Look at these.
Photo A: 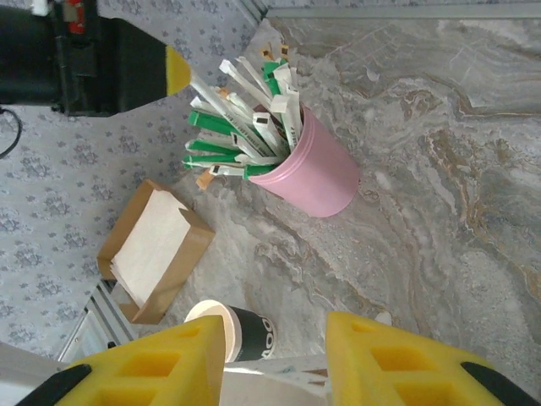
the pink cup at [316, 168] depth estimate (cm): 38.3
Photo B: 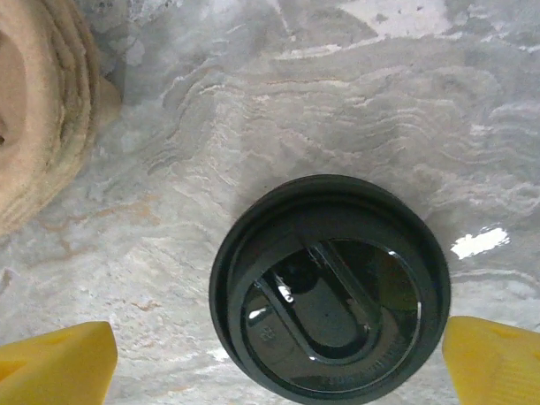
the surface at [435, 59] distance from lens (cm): 12.2
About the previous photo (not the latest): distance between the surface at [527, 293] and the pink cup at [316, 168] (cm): 24.6
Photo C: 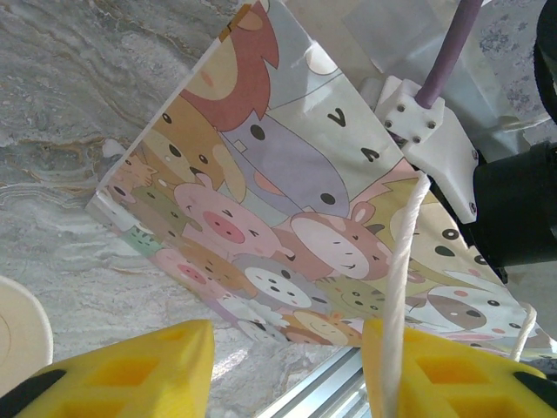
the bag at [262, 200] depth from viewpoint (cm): 16.0
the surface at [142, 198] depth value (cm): 22.8
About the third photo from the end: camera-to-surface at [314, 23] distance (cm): 63.3
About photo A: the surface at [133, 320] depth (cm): 56.4
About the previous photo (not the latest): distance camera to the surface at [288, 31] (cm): 13.2
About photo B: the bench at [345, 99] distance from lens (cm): 13.2
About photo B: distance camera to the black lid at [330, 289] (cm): 11.5
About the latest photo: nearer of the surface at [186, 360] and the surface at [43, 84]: surface at [186, 360]
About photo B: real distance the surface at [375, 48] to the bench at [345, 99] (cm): 2.1
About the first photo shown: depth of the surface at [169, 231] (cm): 64.6
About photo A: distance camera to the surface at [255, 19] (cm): 77.7
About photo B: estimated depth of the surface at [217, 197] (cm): 15.2
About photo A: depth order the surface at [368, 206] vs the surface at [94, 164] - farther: surface at [94, 164]
